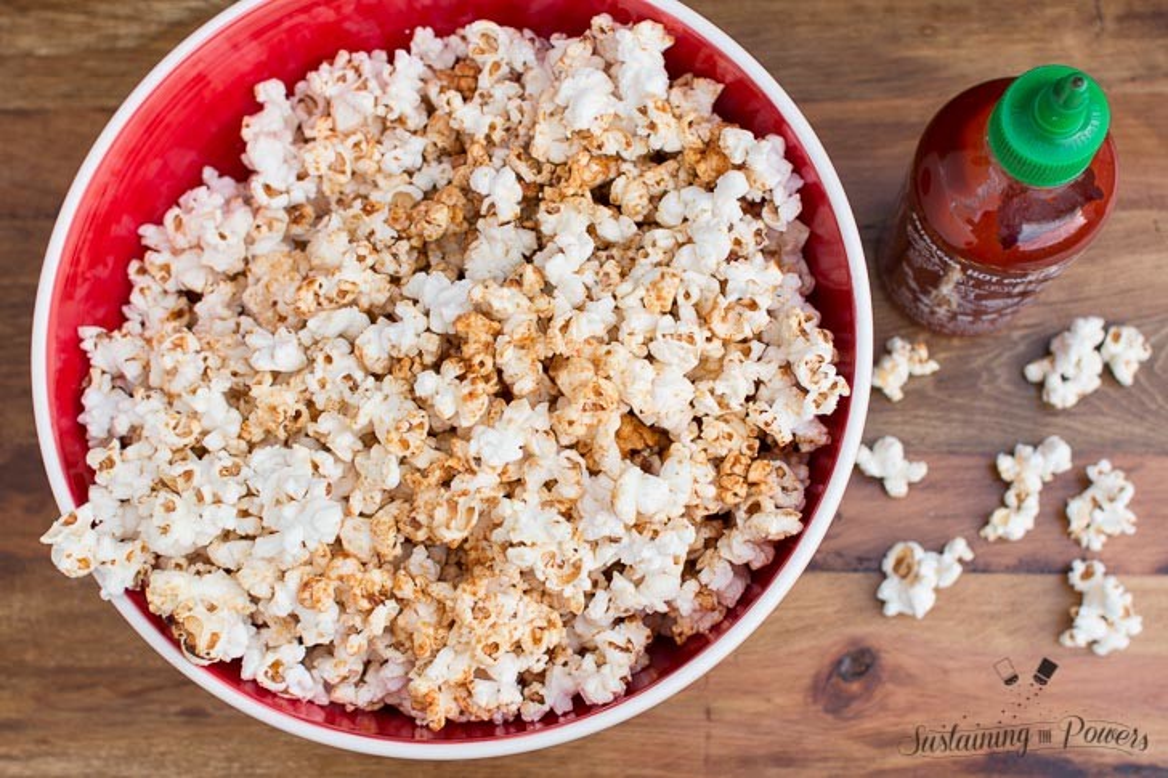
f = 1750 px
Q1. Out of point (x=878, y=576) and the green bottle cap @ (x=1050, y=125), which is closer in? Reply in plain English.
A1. The closer one is the green bottle cap @ (x=1050, y=125).

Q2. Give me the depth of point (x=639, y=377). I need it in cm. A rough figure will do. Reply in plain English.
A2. It's 56 cm away.

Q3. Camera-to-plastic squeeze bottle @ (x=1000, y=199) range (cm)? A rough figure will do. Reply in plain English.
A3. 58 cm, roughly.

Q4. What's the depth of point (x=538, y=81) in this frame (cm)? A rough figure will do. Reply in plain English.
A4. Around 60 cm.

